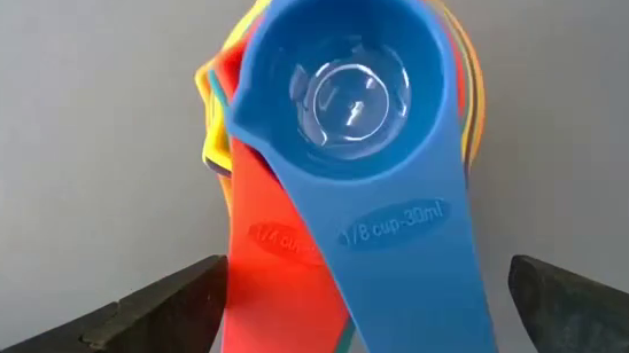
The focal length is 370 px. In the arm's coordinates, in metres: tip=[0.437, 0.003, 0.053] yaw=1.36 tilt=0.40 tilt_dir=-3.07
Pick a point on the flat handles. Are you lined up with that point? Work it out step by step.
Flat handles: pixel (311, 260)
Spot straight below the gripper: (371, 271)
Error right in the image ≈ -0.016 m
Error up in the image ≈ 0.005 m
Image right, in the arm's axes = (cos(yaw), sin(yaw)) = (cos(1.36), sin(1.36)) = (0.209, 0.978)
Image up, in the arm's axes = (-sin(yaw), cos(yaw)) = (-0.978, 0.209)
Move = error right · image right + error up · image up = -0.016 · (0.209, 0.978) + 0.005 · (-0.978, 0.209) = (-0.008, -0.015) m
New position = tip + move = (0.437, 0.003) + (-0.008, -0.015) = (0.429, -0.012) m
Length of the move = √((-0.008)² + (-0.015)²) = 0.017 m
Lined up (within 0.02 m)? 0.017 < 0.02, so yes
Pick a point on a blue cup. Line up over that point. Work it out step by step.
Blue cup: pixel (346, 83)
Spot straight below the gripper: (371, 271)
Error right in the image ≈ -0.006 m
Error up in the image ≈ 0.052 m
Image right, in the arm's axes = (cos(yaw), sin(yaw)) = (cos(1.36), sin(1.36)) = (0.209, 0.978)
Image up, in the arm's axes = (-sin(yaw), cos(yaw)) = (-0.978, 0.209)
Move = error right · image right + error up · image up = -0.006 · (0.209, 0.978) + 0.052 · (-0.978, 0.209) = (-0.052, 0.005) m
New position = tip + move = (0.437, 0.003) + (-0.052, 0.005) = (0.385, 0.008) m
Length of the move = √((-0.052)² + 0.005²) = 0.052 m
Lined up before the move (within 0.02 m)? 0.052 ≥ 0.02, so no
